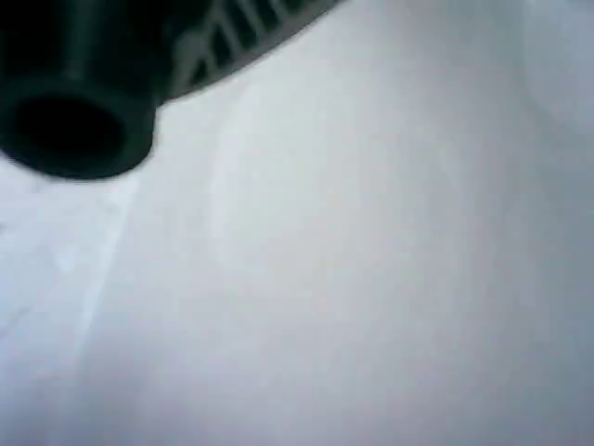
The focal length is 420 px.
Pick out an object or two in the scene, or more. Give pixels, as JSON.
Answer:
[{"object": "black sleeve", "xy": [79, 130]}]

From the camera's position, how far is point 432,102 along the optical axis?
17.3 centimetres

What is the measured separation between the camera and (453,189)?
190mm

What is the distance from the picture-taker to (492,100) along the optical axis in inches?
6.70

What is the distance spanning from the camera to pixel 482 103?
17.1 cm

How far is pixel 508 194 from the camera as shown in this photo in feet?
0.620
